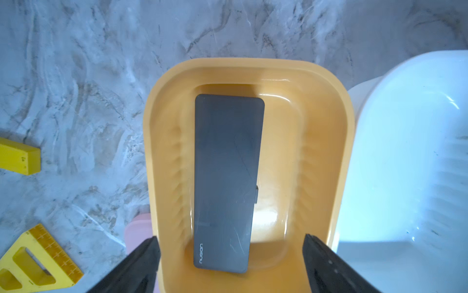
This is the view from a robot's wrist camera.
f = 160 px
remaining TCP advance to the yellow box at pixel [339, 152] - 2.0 inches
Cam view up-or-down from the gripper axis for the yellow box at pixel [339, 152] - Up
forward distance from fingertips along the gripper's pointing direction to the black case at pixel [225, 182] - 3.0 inches
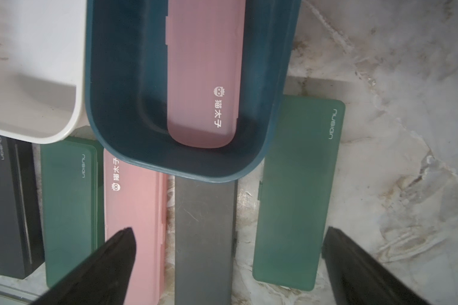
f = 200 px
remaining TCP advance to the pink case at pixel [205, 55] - 5.5 inches
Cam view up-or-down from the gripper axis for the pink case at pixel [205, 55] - Up
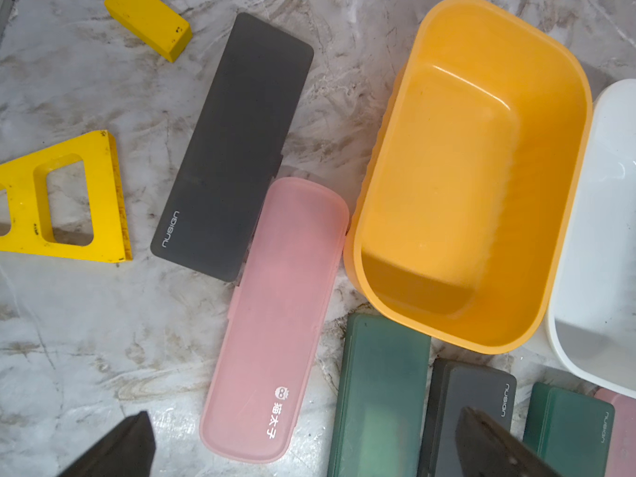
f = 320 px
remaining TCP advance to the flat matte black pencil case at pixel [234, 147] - 7.6 inches
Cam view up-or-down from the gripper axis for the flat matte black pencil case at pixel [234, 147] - Up
